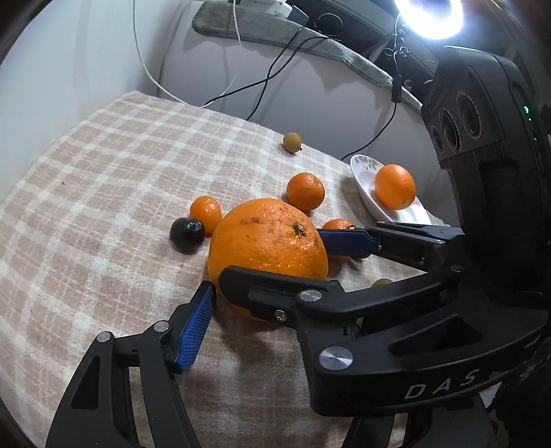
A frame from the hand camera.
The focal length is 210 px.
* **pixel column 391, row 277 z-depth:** 213 mm
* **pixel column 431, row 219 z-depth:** 403 mm
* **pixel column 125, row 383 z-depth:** 48 mm
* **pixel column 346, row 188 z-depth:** 291 mm
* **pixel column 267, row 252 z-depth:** 98 mm
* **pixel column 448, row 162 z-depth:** 83 mm
